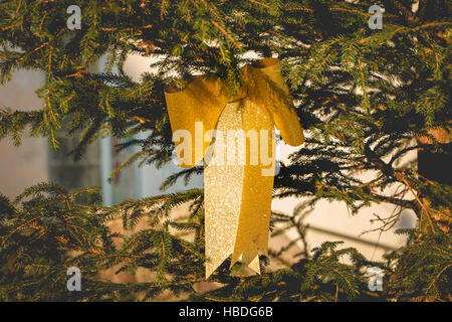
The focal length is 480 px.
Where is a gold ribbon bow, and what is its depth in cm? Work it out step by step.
Position in the image: (243, 165)
Opposite edges: (231, 266), (243, 66)
Size in pixels = √((243 − 231)² + (266 − 66)²) = 200 px
True size ≈ 25.0 cm
Distance = focal length × true size ÷ size in pixels = 480 × 25.0 ÷ 200 = 60.0 cm
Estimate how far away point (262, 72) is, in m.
0.598
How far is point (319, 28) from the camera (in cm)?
65.8
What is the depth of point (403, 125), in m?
0.692
